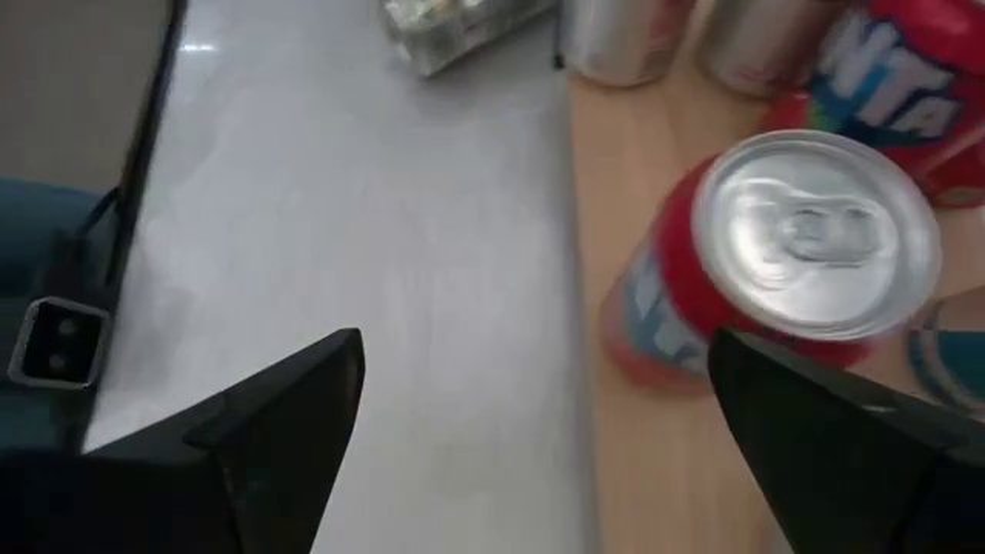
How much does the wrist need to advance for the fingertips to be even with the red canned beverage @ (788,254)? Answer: 1.3 centimetres
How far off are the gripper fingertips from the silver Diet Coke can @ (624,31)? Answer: 18.6 centimetres
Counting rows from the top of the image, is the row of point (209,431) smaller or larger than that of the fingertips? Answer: larger
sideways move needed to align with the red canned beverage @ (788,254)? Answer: 5.9 centimetres right
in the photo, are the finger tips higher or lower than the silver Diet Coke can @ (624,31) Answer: lower
